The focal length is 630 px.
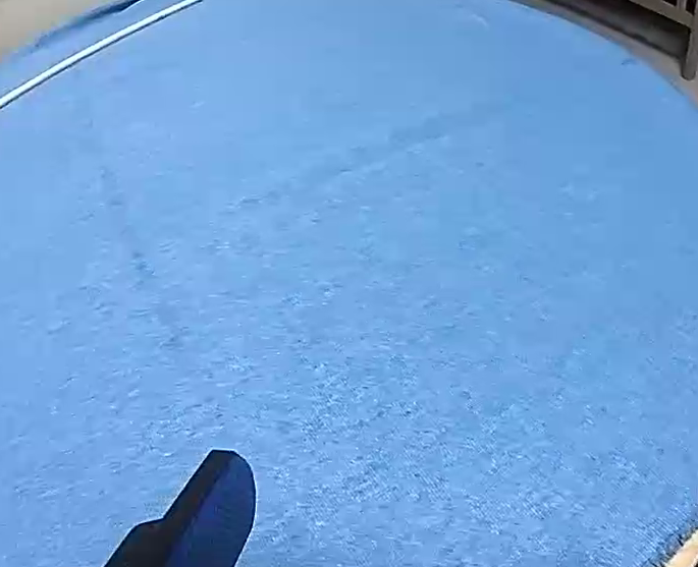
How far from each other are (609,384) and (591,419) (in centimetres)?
2.0

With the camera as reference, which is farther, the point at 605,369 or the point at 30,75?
the point at 30,75

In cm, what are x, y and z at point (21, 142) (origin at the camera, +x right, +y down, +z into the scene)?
(-29.8, -12.3, 49.5)

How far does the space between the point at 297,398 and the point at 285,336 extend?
0.037 metres

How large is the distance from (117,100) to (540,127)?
0.365 meters

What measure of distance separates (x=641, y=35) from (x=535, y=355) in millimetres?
2142

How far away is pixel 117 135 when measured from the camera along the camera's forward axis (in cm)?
46.8

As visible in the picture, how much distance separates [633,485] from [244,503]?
165mm

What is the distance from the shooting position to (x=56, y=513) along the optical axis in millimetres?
232

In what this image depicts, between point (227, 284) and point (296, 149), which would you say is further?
point (296, 149)

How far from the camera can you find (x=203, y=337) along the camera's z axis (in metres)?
0.296

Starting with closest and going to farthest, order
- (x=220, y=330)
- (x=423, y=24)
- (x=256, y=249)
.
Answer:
(x=220, y=330), (x=256, y=249), (x=423, y=24)

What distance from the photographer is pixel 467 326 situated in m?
0.279

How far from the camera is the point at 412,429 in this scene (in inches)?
9.59

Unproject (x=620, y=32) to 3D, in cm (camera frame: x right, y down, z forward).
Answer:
(95.8, -93.7, 200.2)

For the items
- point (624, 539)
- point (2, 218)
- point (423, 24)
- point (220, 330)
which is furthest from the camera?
point (423, 24)

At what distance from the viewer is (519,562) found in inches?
7.74

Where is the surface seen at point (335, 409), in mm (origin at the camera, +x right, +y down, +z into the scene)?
(-6, 52, 255)

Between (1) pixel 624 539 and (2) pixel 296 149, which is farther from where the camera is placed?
(2) pixel 296 149

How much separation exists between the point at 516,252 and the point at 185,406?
0.178 meters

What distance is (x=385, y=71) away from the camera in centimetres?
48.9

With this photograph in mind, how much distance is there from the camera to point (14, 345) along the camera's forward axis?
1.013 ft

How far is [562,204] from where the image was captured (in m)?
0.336
